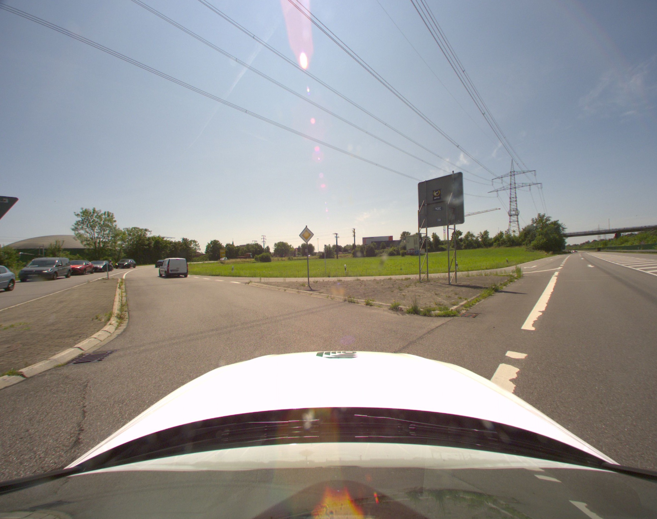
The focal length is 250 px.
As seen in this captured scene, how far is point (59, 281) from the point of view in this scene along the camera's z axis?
63.4 ft

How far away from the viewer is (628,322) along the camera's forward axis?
4931mm

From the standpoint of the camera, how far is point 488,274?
15.8 metres

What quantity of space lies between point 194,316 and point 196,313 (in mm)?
479

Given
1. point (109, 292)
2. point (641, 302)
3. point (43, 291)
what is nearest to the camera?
point (641, 302)

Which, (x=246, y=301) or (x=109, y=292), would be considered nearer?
(x=246, y=301)

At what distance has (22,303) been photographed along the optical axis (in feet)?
31.5

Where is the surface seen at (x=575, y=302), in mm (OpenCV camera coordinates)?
(7003, 1276, 7108)

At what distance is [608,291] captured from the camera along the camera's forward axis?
28.1 ft

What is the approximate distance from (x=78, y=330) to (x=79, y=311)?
2.94 meters

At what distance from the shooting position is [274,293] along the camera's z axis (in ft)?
36.1

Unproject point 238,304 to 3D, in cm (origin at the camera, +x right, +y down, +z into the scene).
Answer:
(-328, 159, 855)

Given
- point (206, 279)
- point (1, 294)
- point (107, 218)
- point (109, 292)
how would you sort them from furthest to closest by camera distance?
point (107, 218) > point (206, 279) > point (109, 292) > point (1, 294)

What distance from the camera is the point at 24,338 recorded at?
4.76m

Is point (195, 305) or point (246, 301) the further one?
point (246, 301)

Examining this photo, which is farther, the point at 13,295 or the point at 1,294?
the point at 13,295

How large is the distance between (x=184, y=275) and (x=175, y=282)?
572cm

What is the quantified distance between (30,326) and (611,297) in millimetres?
15624

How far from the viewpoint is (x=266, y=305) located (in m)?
8.23

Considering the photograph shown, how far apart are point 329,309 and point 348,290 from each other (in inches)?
127

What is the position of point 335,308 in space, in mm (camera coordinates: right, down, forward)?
(62, 1499, 7358)

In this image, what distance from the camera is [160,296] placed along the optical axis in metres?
10.7

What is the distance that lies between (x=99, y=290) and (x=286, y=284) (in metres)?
9.27
